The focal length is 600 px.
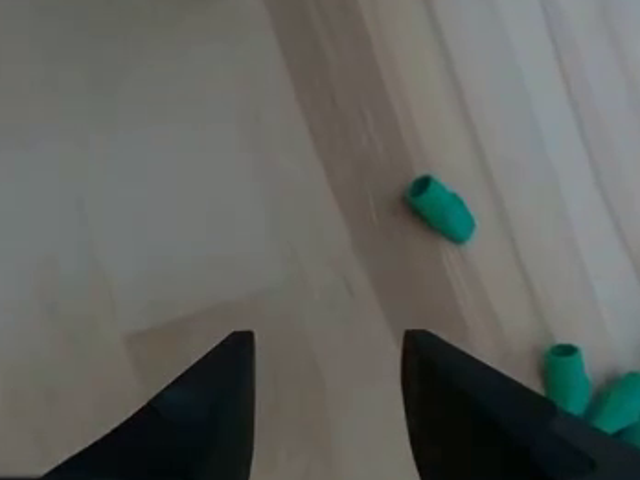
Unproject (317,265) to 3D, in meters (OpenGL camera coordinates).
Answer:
(-0.001, -0.007, -0.163)

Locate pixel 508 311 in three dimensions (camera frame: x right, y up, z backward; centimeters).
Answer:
(5.5, -2.1, -18.0)

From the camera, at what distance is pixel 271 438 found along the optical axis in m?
0.154

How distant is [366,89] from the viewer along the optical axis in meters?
0.175

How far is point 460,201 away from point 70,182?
10.6 centimetres

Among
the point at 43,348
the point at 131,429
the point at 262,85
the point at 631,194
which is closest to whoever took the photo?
the point at 131,429

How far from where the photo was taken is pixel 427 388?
92mm

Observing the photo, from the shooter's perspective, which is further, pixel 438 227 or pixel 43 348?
pixel 438 227

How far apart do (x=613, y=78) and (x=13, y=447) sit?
207mm

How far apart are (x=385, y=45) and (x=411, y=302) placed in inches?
2.97

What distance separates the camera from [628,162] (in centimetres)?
20.0

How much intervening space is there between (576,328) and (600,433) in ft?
0.411

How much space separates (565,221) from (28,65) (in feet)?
0.525

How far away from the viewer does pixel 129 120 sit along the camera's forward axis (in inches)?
6.02

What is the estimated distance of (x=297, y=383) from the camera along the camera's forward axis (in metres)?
0.158

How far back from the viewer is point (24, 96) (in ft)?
0.478

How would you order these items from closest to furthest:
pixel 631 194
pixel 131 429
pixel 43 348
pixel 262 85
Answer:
pixel 131 429
pixel 43 348
pixel 262 85
pixel 631 194

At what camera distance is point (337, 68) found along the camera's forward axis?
0.173 m

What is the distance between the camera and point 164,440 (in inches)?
2.48

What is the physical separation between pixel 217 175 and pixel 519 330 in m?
0.099

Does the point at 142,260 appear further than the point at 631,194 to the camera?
No

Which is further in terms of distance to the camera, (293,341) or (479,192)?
(479,192)

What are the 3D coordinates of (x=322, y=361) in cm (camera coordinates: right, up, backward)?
(0.0, -3.3, -16.1)
